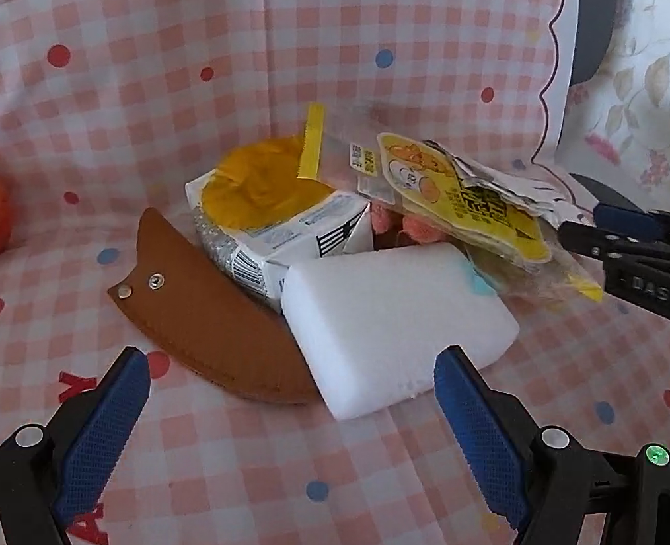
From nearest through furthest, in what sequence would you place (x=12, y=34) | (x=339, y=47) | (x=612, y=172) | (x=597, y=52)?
(x=12, y=34)
(x=339, y=47)
(x=597, y=52)
(x=612, y=172)

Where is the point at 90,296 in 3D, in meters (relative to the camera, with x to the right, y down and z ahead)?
(-0.135, 0.015, 0.197)

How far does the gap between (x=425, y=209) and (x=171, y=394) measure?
0.504 feet

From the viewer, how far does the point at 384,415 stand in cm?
17.2

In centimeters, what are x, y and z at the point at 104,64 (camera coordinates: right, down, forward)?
(-13.1, -12.0, 18.6)

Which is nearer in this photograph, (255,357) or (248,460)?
(248,460)

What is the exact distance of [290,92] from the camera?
261mm

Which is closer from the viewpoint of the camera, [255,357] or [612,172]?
[255,357]

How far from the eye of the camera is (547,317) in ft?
0.776

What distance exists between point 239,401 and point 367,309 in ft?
0.224

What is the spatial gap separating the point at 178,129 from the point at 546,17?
0.330 meters

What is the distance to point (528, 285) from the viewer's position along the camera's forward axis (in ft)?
0.753

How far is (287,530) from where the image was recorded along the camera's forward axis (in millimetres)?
132

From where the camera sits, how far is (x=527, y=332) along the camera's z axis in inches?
8.84

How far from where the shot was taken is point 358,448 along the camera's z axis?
0.527 ft

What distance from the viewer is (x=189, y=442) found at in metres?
0.150

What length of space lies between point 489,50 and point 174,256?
29.3cm

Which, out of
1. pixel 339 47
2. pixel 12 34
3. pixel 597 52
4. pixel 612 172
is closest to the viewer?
pixel 12 34

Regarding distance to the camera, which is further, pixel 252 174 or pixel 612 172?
pixel 612 172

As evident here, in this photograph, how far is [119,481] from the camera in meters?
0.134

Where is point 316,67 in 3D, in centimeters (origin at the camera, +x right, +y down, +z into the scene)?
(-1.0, -13.9, 25.4)

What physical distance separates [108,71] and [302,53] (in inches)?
4.98

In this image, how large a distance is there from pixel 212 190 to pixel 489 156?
260 millimetres
